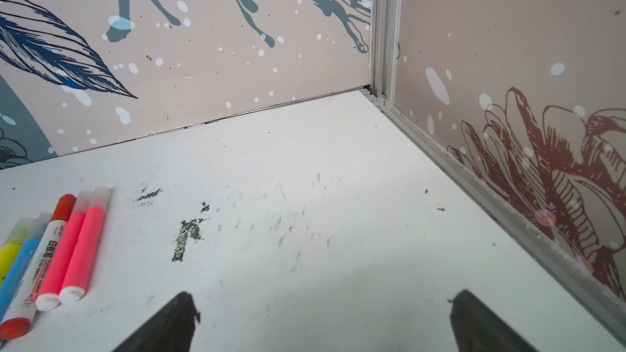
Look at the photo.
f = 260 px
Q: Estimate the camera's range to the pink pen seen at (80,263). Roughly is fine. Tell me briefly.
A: Depth: 23 cm.
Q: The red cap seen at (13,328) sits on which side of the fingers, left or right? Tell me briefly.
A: My answer: left.
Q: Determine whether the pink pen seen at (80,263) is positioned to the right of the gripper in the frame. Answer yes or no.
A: No
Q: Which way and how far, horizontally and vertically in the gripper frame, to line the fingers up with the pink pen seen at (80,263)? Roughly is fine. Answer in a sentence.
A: The gripper should go 21 cm left and 10 cm down.
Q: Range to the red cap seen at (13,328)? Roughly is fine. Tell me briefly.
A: About 19 cm.
